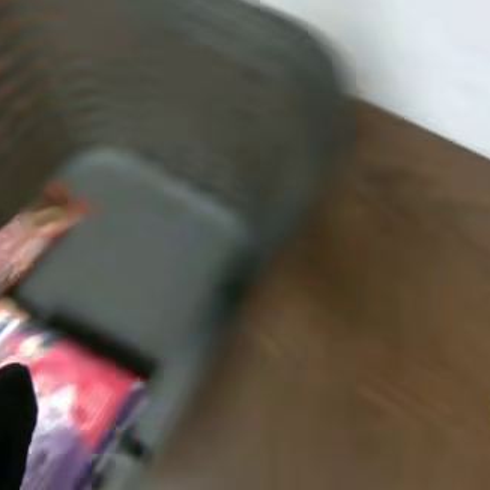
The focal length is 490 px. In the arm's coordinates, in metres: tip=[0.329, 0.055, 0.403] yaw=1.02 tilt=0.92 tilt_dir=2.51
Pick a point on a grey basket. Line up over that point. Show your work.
Grey basket: pixel (30, 66)
Spot straight below the gripper: (213, 445)
Offset right in the picture ≈ -0.186 m
Offset up in the picture ≈ 0.305 m
Picture right, in the arm's axes = (cos(yaw), sin(yaw)) = (cos(1.02), sin(1.02)) = (0.523, 0.852)
Picture up, in the arm's axes = (-sin(yaw), cos(yaw)) = (-0.852, 0.523)
Move = offset right * picture right + offset up * picture up = -0.186 * (0.523, 0.852) + 0.305 * (-0.852, 0.523) = (-0.357, 0.001) m
Goal = tip + move = (0.329, 0.055) + (-0.357, 0.001) = (-0.028, 0.056) m
Distance to move = sqrt((-0.357)^2 + 0.001^2) = 0.357 m
Lined up before the move (within 0.02 m)? 0.357 >= 0.02, so no
